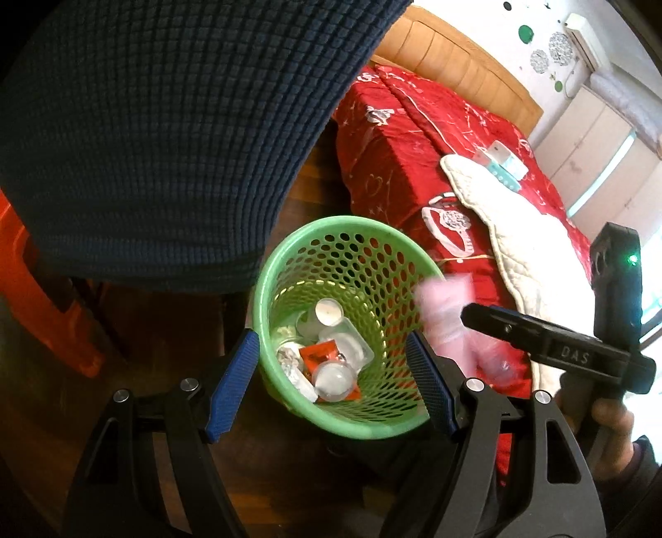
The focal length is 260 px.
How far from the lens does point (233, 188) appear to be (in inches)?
6.91

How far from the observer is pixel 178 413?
2.25 inches

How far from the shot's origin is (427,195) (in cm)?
48.9

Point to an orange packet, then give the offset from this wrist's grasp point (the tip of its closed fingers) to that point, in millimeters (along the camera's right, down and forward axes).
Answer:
[319, 356], offset (-21, 101, 244)

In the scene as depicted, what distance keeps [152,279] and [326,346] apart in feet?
0.884

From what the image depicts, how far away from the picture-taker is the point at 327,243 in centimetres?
33.9

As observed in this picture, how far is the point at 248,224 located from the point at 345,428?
0.676 ft

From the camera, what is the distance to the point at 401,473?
0.233m

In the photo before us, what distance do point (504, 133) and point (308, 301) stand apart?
180.9 centimetres

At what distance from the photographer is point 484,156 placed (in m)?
0.586

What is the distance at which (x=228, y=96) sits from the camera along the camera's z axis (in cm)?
10.8

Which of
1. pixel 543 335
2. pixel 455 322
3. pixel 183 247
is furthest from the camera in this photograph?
pixel 183 247

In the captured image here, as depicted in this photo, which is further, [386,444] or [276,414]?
[276,414]

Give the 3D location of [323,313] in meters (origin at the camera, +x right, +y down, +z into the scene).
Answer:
(-0.016, 0.077, 0.426)

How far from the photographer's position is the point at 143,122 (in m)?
0.101

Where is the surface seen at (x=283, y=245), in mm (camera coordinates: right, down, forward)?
(-53, -24, 270)

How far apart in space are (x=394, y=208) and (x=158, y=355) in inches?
27.85

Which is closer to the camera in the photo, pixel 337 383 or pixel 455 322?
pixel 455 322
